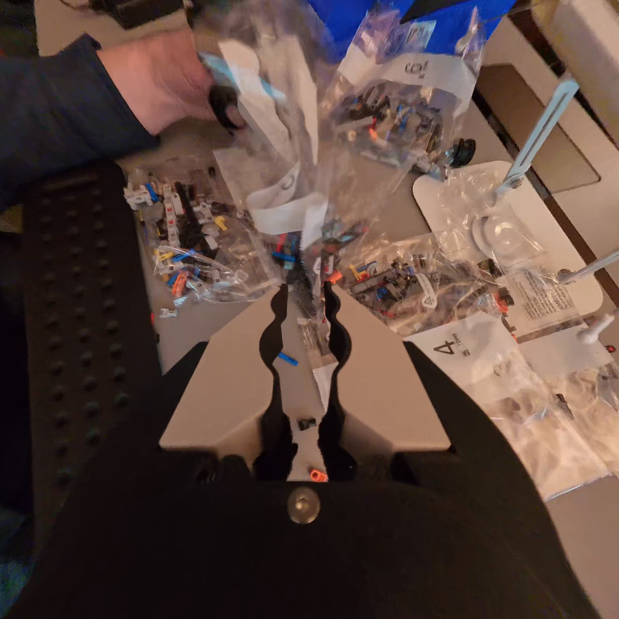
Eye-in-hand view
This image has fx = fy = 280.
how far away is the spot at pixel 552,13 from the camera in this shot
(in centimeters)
Around 22.4 cm.
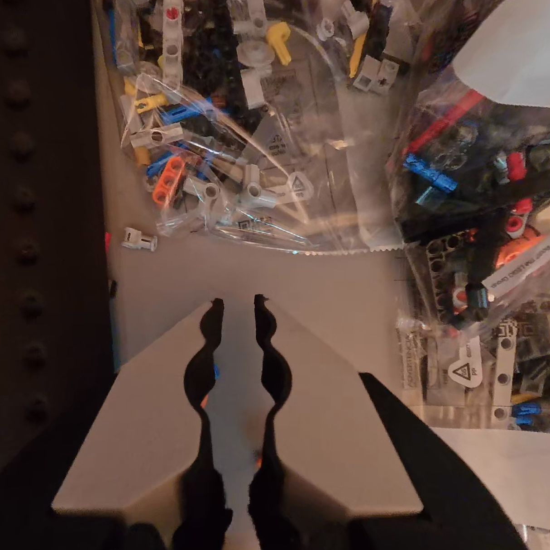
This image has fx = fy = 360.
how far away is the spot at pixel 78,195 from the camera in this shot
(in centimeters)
Around 15.8 cm.
